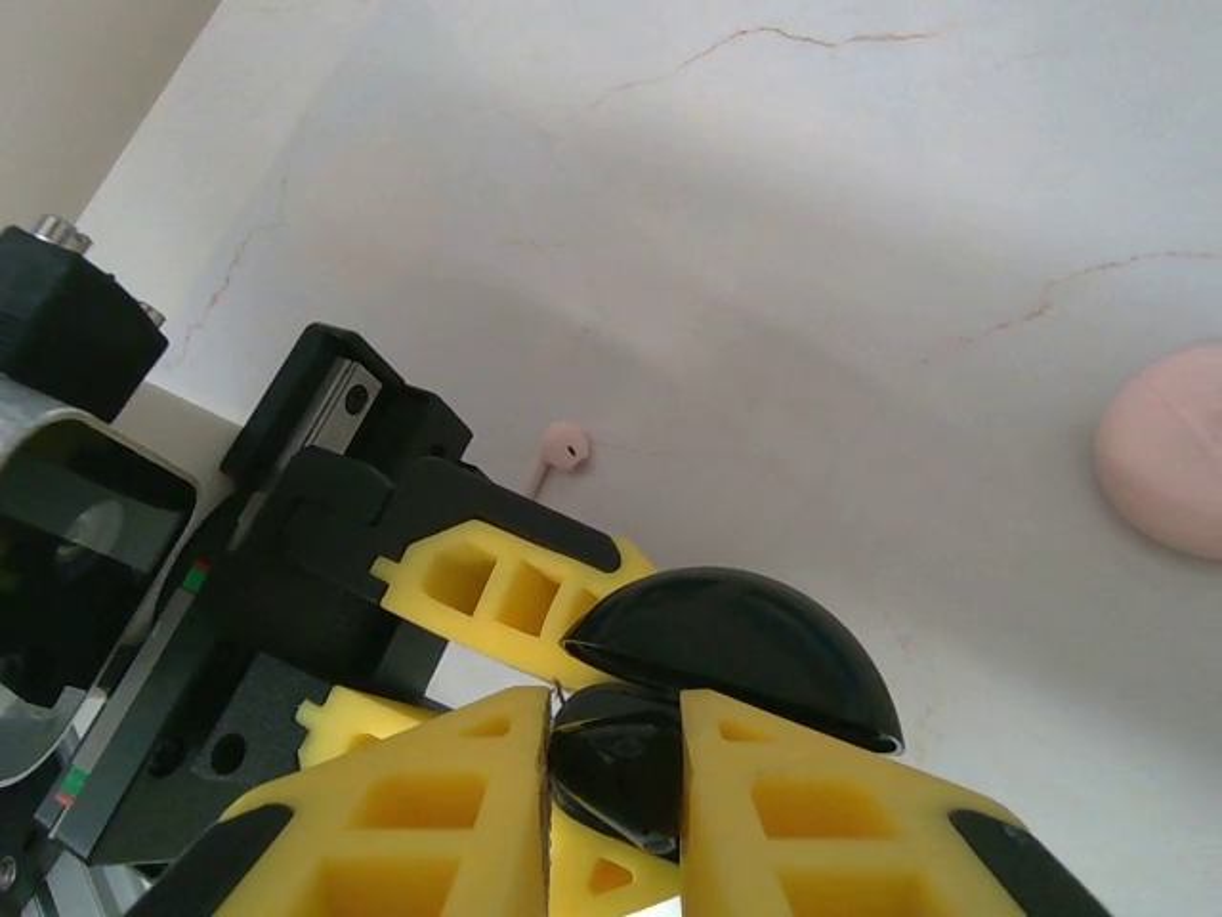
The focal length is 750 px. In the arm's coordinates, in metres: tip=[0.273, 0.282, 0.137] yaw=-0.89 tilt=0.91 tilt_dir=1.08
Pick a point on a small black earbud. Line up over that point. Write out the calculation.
Small black earbud: at (615, 765)
Going straight down, the gripper lands at: (618, 726)
Error right in the image ≈ 0.002 m
Error up in the image ≈ -0.004 m
Image right, in the arm's axes = (cos(yaw), sin(yaw)) = (cos(-0.89), sin(-0.89)) = (0.629, -0.777)
Image up, in the arm's axes = (-sin(yaw), cos(yaw)) = (0.777, 0.629)
Move = error right × image right + error up × image up = 0.002 × (0.629, -0.777) + (-0.004) × (0.777, 0.629) = (-0.002, -0.004) m
Goal = tip + move = (0.273, 0.282) + (-0.002, -0.004) = (0.271, 0.278) m
Distance to move = √((-0.002)² + (-0.004)²) = 0.004 m
Lined up before the move (within 0.02 m)? 0.004 < 0.02, so yes
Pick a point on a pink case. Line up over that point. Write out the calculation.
Pink case: at (1169, 449)
Going straight down, the gripper lands at: (618, 726)
Error right in the image ≈ 0.085 m
Error up in the image ≈ 0.059 m
Image right, in the arm's axes = (cos(yaw), sin(yaw)) = (cos(-0.89), sin(-0.89)) = (0.629, -0.777)
Image up, in the arm's axes = (-sin(yaw), cos(yaw)) = (0.777, 0.629)
Move = error right × image right + error up × image up = 0.085 × (0.629, -0.777) + 0.059 × (0.777, 0.629) = (0.099, -0.029) m
Goal = tip + move = (0.273, 0.282) + (0.099, -0.029) = (0.372, 0.253) m
Distance to move = √(0.099² + (-0.029)²) = 0.103 m
Lined up before the move (within 0.02 m)? 0.103 ≥ 0.02, so no
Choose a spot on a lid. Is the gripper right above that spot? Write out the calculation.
Lid: at (736, 640)
Going straight down, the gripper lands at: (618, 726)
Error right in the image ≈ 0.014 m
Error up in the image ≈ 0.011 m
Image right, in the arm's axes = (cos(yaw), sin(yaw)) = (cos(-0.89), sin(-0.89)) = (0.629, -0.777)
Image up, in the arm's axes = (-sin(yaw), cos(yaw)) = (0.777, 0.629)
Move = error right × image right + error up × image up = 0.014 × (0.629, -0.777) + 0.011 × (0.777, 0.629) = (0.017, -0.004) m
Goal = tip + move = (0.273, 0.282) + (0.017, -0.004) = (0.290, 0.278) m
Distance to move = √(0.017² + (-0.004)²) = 0.017 m
Lined up (within 0.02 m)? 0.017 < 0.02, so yes
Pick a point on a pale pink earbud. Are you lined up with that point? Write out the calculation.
Pale pink earbud: at (566, 449)
Going straight down, the gripper lands at: (618, 726)
Error right in the image ≈ -0.076 m
Error up in the image ≈ 0.089 m
Image right, in the arm's axes = (cos(yaw), sin(yaw)) = (cos(-0.89), sin(-0.89)) = (0.629, -0.777)
Image up, in the arm's axes = (-sin(yaw), cos(yaw)) = (0.777, 0.629)
Move = error right × image right + error up × image up = -0.076 × (0.629, -0.777) + 0.089 × (0.777, 0.629) = (0.021, 0.115) m
Goal = tip + move = (0.273, 0.282) + (0.021, 0.115) = (0.294, 0.397) m
Distance to move = √(0.021² + 0.115²) = 0.117 m
Lined up (within 0.02 m)? 0.117 ≥ 0.02, so no
